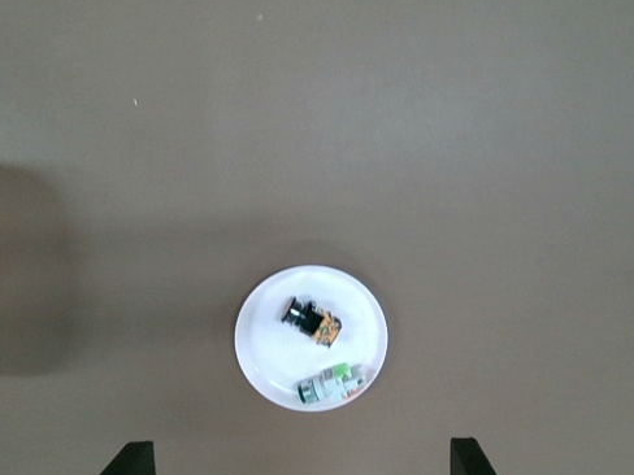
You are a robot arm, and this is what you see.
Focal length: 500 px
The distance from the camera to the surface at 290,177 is 594 mm.
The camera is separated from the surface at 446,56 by 575 mm.
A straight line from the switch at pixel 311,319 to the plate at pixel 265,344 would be 72 mm long.
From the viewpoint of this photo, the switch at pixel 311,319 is 589 mm away.
